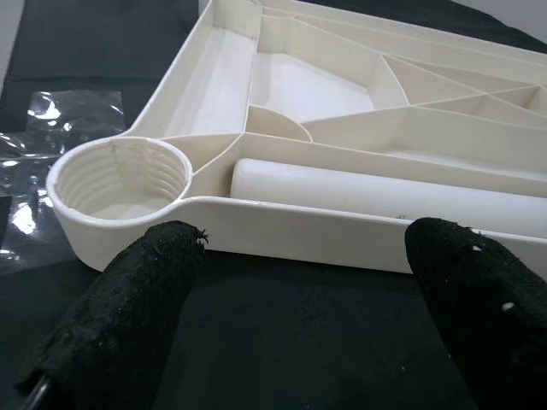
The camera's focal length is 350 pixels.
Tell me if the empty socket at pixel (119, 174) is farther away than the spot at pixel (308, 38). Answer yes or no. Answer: No
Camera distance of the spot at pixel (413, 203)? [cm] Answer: ~16.1 centimetres
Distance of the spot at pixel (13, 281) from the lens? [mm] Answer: ~134 millimetres
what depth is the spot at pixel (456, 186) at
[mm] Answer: ~174 millimetres
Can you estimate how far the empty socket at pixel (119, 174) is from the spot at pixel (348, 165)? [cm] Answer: ~11.0 centimetres
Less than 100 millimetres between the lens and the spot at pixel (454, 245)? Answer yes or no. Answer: Yes
